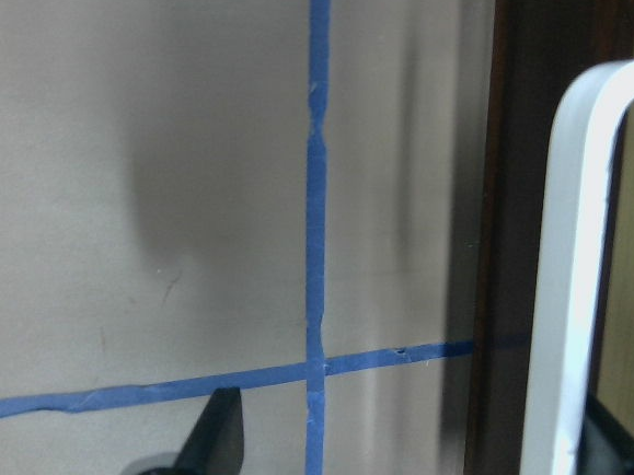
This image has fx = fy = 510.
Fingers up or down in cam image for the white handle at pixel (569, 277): up
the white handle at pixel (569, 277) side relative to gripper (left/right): right
